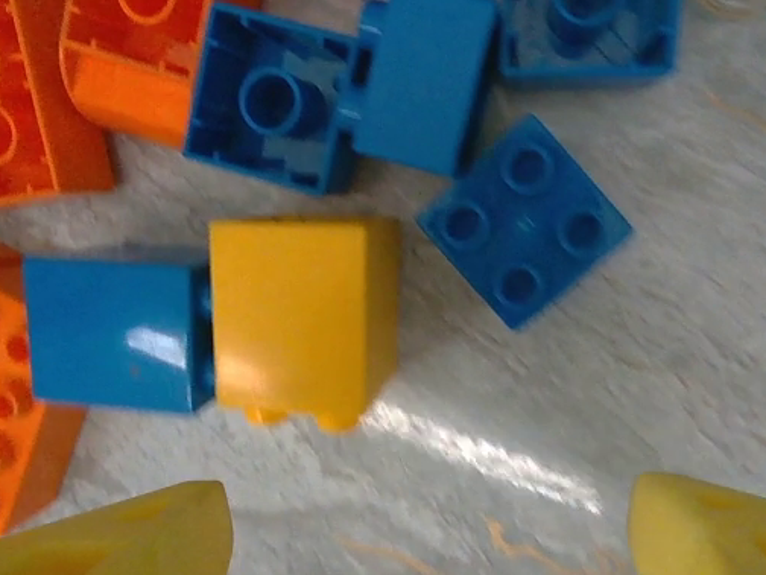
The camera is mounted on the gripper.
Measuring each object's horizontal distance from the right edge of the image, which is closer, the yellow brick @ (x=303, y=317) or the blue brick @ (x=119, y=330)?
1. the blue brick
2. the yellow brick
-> 2. the yellow brick
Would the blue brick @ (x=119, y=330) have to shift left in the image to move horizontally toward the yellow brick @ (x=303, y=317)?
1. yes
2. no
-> 2. no
